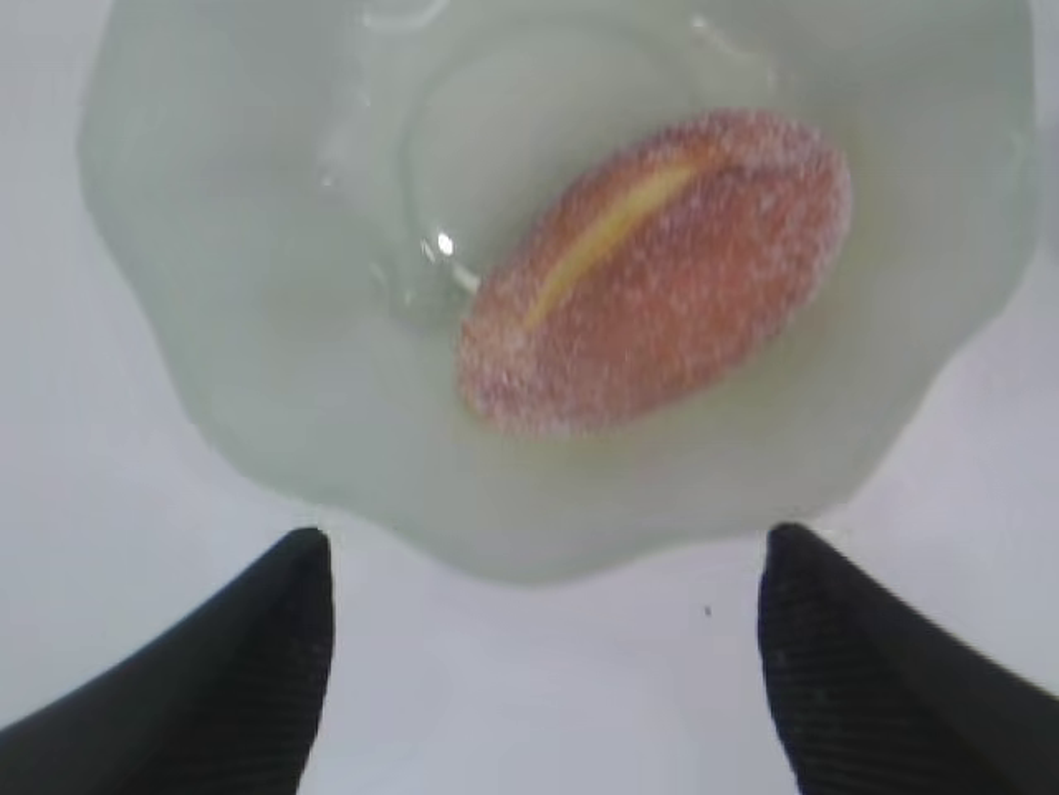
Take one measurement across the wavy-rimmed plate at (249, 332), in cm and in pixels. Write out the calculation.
Real size ~ 25.8 cm
Edge pixels: (134, 292), (1011, 292)
Size in the image = 1011 - 134 = 877 px
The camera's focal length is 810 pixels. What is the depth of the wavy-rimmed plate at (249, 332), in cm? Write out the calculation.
Distance from the camera = focal length * real size / size in the image = 810 * 25.8 / 877 = 23.8 cm
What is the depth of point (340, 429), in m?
0.244
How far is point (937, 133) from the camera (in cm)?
23.0
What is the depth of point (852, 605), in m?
0.093
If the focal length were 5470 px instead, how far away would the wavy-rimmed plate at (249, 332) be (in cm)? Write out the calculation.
Distance from the camera = focal length * real size / size in the image = 5470 * 25.8 / 877 = 160.9 cm
